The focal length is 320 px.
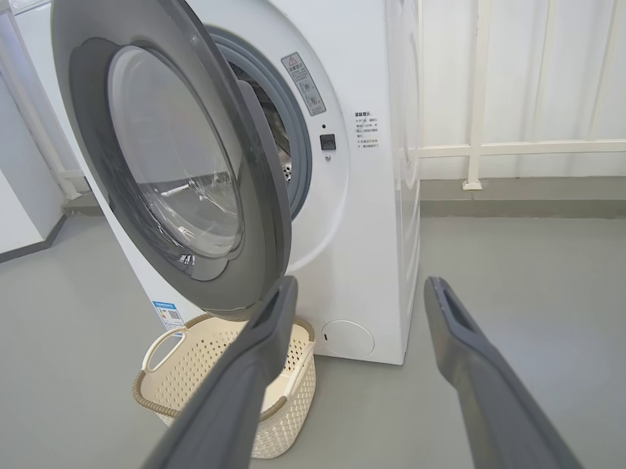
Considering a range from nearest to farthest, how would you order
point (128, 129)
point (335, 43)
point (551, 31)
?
point (335, 43), point (128, 129), point (551, 31)

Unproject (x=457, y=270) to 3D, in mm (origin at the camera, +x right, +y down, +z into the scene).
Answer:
(392, 100, 821)

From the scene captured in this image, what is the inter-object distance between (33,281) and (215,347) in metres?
0.962

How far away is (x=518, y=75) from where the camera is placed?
91.8 cm

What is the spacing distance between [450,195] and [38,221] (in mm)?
1643

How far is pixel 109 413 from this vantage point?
2.069ft

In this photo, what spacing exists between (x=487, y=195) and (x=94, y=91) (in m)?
1.073

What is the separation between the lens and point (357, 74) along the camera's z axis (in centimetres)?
37.1

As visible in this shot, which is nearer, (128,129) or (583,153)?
(128,129)

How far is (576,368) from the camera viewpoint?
0.503 metres

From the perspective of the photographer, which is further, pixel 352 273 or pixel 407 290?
pixel 407 290

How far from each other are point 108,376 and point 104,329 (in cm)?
18.9

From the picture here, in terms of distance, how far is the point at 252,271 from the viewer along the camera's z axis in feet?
1.237

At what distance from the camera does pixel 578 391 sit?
46.6 cm

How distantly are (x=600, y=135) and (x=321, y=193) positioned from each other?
1043 mm

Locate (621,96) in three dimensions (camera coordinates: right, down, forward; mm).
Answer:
(944, -428, 842)

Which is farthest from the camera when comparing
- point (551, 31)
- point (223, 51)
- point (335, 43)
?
point (551, 31)

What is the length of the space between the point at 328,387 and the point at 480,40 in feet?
3.300

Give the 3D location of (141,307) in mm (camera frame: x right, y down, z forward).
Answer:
(-467, 204, 932)

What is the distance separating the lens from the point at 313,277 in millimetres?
538

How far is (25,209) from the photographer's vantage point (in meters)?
1.366

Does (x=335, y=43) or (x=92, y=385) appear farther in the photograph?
(x=92, y=385)

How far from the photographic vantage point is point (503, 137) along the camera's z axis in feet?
3.306
